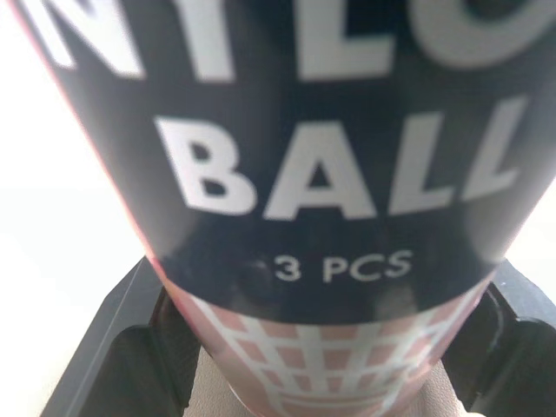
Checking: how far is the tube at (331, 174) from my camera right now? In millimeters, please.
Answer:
47 mm
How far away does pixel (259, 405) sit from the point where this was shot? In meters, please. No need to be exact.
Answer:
0.07 m
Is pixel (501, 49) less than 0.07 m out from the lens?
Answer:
Yep
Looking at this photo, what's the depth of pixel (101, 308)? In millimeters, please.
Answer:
62 mm
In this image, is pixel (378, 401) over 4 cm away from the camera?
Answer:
Yep
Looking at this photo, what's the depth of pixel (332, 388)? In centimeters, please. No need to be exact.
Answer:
6 cm
